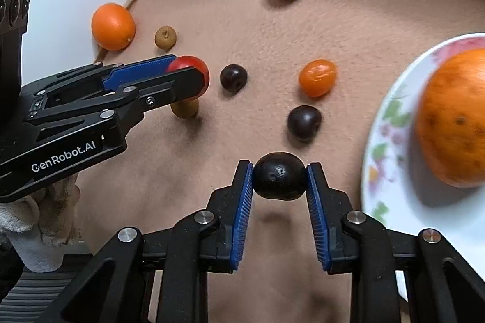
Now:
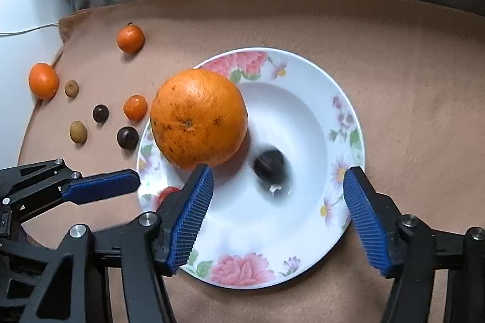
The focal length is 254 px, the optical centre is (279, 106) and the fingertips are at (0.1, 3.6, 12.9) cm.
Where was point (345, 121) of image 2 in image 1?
out of view
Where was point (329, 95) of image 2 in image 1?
out of view
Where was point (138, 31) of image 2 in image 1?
out of view
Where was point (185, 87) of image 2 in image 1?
out of view
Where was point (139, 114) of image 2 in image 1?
[327, 89]
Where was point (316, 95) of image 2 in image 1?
out of view
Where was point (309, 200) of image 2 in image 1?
out of view
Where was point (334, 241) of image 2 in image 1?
out of view
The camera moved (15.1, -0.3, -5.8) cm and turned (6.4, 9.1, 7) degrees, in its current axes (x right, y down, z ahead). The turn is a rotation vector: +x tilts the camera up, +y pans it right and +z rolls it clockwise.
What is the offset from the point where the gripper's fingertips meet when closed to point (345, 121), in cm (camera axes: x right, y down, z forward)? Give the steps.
Same point in image 1: out of view, so can't triangulate
Estimated depth ≈ 15.9 cm
Right of the camera = (x - centre x) × depth / focal length = (345 - 279) × 15.9 / 254 = 4.1 cm
Down from the camera = (y - centre y) × depth / focal length = (121 - 106) × 15.9 / 254 = 0.9 cm
From the fingertips = (right, down, depth) - fingertips = (4.1, 0.9, 15.9) - (0.1, 3.6, 12.9) = (4.0, -2.7, 3.0) cm
Between the fingers? no
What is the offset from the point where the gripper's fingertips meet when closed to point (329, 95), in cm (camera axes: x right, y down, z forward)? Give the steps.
Same point in image 1: out of view, so can't triangulate
Estimated depth ≈ 16.9 cm
Right of the camera = (x - centre x) × depth / focal length = (329 - 279) × 16.9 / 254 = 3.3 cm
Down from the camera = (y - centre y) × depth / focal length = (95 - 106) × 16.9 / 254 = -0.7 cm
From the fingertips = (right, down, depth) - fingertips = (3.3, -0.7, 16.9) - (0.1, 3.6, 12.9) = (3.2, -4.3, 4.0) cm
Between the fingers? no
